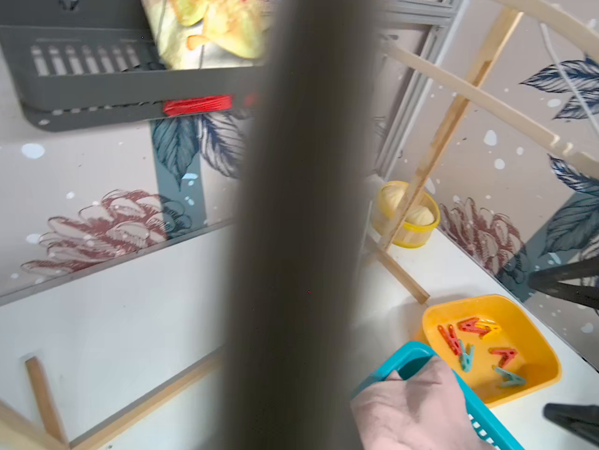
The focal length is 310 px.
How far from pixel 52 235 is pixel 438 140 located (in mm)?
643

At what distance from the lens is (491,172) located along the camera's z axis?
0.751m

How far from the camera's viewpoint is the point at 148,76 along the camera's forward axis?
291 mm

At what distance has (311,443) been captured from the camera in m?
0.207

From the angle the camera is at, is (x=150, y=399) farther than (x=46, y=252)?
No

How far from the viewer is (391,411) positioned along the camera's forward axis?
334 mm

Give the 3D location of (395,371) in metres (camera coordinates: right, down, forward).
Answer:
(0.131, 0.185, 0.426)

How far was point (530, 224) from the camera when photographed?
716 millimetres

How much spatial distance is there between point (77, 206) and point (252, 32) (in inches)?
15.36

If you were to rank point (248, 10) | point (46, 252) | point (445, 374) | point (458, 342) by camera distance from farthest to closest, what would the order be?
point (458, 342) → point (46, 252) → point (445, 374) → point (248, 10)

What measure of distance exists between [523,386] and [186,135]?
73.2cm

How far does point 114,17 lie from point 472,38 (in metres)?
0.717

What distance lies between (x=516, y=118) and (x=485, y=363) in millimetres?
436

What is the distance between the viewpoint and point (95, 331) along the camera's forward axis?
49.4 cm

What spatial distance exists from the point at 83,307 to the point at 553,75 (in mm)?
942

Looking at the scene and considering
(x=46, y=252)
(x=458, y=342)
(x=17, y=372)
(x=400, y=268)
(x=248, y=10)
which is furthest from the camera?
(x=400, y=268)

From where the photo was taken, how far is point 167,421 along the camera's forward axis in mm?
435

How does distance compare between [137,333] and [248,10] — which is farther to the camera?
[137,333]

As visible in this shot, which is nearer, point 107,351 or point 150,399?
point 150,399

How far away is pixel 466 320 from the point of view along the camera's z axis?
25.00 inches

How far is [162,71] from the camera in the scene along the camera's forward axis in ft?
0.966

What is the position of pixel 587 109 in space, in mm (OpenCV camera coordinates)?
(550, -206, 575)

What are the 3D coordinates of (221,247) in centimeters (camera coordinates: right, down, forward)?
(-15.6, 4.3, 64.9)
